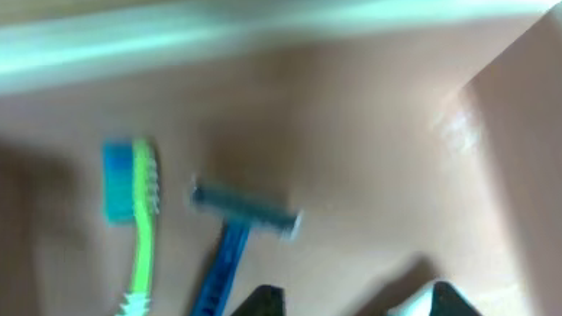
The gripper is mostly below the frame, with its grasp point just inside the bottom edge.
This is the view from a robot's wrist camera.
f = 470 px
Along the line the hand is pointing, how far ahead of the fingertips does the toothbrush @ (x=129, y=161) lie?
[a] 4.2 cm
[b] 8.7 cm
b
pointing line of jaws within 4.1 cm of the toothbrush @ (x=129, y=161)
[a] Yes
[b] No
b
